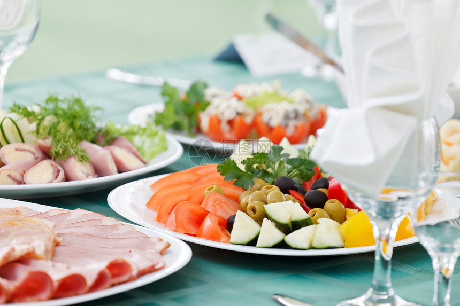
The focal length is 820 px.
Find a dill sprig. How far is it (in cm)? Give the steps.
Pixel: (63, 124)
Endpoints: (15, 102), (95, 140)
Size in the image = sqrt((95 - 15)^2 + (140 - 102)^2) = 89 px
Actual size ≈ 8.9 cm
Depth = focal length * actual size / size in the image = 820 * 8.9 / 89 = 82.0 cm
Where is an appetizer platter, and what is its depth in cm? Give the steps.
Pixel: (255, 208)
Endpoints: (112, 193), (422, 216)
Size in the image = sqrt((422 - 112)^2 + (216 - 193)^2) = 311 px
Actual size ≈ 26.0 cm
Depth = focal length * actual size / size in the image = 820 * 26.0 / 311 = 68.6 cm
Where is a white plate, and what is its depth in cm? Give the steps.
Pixel: (145, 217)
Endpoints: (107, 199), (417, 240)
Size in the image = sqrt((417 - 107)^2 + (240 - 199)^2) = 313 px
Actual size ≈ 27.5 cm
Depth = focal length * actual size / size in the image = 820 * 27.5 / 313 = 72.0 cm
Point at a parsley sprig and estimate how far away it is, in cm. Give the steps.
Pixel: (268, 167)
Endpoints: (219, 172), (314, 163)
Size in the image = sqrt((314 - 219)^2 + (172 - 163)^2) = 95 px
Actual size ≈ 8.6 cm
Depth = focal length * actual size / size in the image = 820 * 8.6 / 95 = 74.2 cm
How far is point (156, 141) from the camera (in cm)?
91.5
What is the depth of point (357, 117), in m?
0.519
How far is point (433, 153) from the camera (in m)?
0.541
